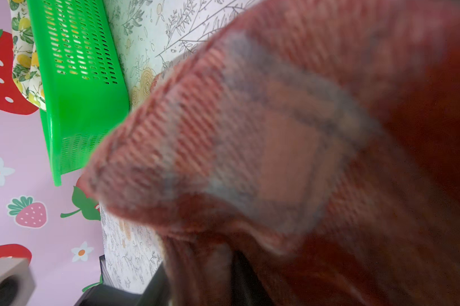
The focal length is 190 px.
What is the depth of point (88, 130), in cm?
24.9
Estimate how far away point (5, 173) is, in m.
0.473
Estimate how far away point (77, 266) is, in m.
0.606
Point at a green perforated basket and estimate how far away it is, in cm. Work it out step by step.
Location: (86, 96)
Opposite edges: (43, 88), (123, 79)
Apparent span = sqrt((123 - 43)^2 + (88 - 79)^2) = 81 px
Physical span: about 10.1 cm
Distance = focal length * physical span / apparent span = 190 * 10.1 / 81 = 23.7 cm
